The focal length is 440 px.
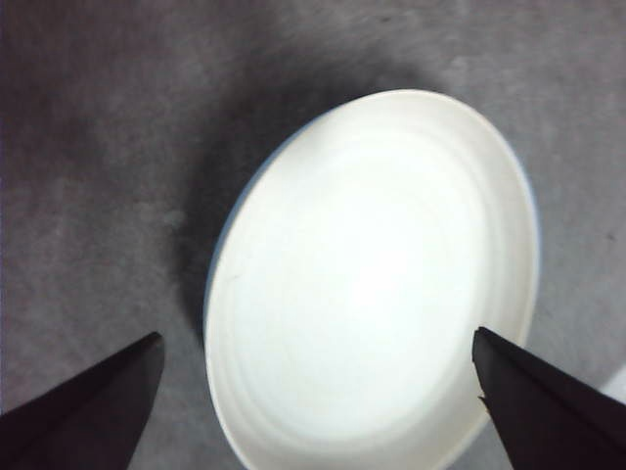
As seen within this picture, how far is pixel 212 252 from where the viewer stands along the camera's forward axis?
0.207 metres

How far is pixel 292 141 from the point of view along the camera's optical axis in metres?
0.179

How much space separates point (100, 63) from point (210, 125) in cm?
4.7

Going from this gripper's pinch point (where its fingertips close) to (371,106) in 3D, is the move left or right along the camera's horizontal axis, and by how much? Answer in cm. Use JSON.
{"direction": "right", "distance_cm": 2.1}

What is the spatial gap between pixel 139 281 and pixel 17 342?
0.051 m

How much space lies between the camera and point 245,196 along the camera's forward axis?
0.580 ft

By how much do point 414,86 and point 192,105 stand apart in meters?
0.119

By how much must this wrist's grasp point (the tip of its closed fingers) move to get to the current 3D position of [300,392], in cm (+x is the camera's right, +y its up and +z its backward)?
(-1.1, -5.2, -10.9)

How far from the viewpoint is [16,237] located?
0.565 ft

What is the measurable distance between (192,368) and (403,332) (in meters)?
0.116

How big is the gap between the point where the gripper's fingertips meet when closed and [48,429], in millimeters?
66

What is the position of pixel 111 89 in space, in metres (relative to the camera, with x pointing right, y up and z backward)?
(-0.083, 0.058, -0.178)

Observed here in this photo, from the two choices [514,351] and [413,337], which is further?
[413,337]

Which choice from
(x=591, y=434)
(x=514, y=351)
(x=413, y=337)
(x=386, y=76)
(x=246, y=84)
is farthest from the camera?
(x=413, y=337)

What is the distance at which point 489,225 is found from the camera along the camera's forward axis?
260 millimetres

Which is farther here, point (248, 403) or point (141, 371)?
point (248, 403)

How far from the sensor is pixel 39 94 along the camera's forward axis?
0.549ft

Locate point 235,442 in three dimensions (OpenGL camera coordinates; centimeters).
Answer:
(-3.6, -8.8, -19.1)

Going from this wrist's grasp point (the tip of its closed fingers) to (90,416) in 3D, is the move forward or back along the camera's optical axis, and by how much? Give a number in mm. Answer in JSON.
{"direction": "back", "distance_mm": 33}

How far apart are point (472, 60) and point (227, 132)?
150 millimetres

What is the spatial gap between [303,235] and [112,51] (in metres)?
0.110

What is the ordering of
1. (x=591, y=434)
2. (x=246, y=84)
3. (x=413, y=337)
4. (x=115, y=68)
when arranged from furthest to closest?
(x=413, y=337)
(x=246, y=84)
(x=115, y=68)
(x=591, y=434)

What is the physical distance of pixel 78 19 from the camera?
0.553 ft

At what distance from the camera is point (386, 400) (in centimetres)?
25.7

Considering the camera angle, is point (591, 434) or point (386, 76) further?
point (386, 76)

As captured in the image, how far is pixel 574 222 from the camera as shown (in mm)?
320

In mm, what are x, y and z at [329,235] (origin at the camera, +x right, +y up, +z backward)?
(4, 0, -219)
